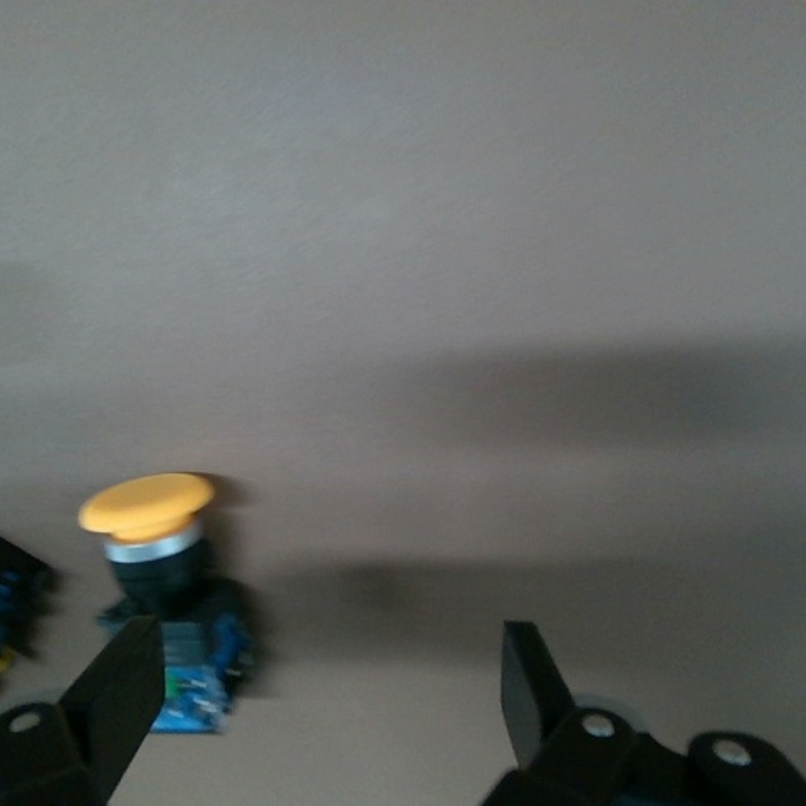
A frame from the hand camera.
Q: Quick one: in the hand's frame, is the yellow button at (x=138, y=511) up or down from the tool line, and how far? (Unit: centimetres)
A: 2.4 up
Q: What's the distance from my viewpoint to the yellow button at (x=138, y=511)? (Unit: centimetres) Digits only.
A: 19.4
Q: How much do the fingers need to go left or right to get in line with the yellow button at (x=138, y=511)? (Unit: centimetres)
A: 6.1 left
